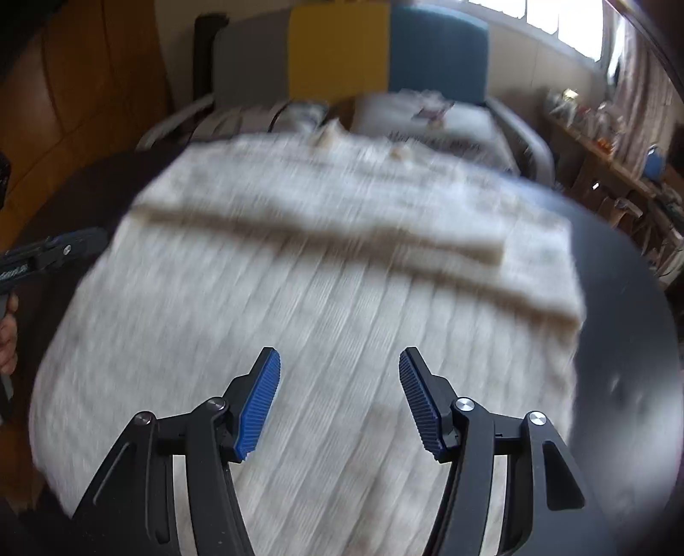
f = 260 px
Please compute the straight-line distance between pixel 145,165 and pixel 172,131. I need it in inches.
20.6 inches

Pixel 237,102 is how far from the camera, in inches?
34.0 inches

For this image, determine the depth of pixel 401,122. I need it in inches.
25.3 inches

